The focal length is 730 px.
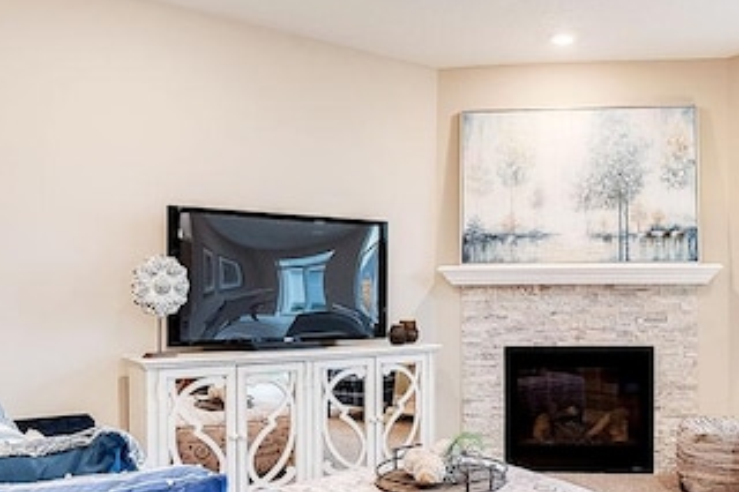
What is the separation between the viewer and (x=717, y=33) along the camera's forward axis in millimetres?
4016

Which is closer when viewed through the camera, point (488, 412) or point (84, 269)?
point (84, 269)

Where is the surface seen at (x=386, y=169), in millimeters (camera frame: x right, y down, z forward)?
(137, -475, 4705)

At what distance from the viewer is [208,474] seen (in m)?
1.30

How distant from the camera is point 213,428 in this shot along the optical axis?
373 centimetres

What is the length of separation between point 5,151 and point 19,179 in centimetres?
13

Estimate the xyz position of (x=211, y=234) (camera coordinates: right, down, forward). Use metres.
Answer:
(-0.78, -0.05, 3.97)

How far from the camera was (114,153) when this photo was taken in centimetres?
395

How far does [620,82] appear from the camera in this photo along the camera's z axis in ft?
15.1

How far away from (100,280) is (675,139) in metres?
3.39

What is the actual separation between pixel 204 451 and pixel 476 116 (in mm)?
2604

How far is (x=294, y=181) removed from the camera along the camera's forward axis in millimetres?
4402

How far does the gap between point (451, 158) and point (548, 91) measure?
769 millimetres

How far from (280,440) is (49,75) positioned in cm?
208

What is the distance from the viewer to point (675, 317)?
173 inches

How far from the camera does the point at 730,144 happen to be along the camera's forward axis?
4.39 metres

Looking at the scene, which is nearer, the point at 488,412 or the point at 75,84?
the point at 75,84

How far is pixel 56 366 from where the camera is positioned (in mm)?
3751

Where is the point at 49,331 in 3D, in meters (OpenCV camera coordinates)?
(-1.47, 0.42, 3.75)

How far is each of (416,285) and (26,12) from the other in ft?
8.13

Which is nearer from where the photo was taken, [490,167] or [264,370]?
[264,370]
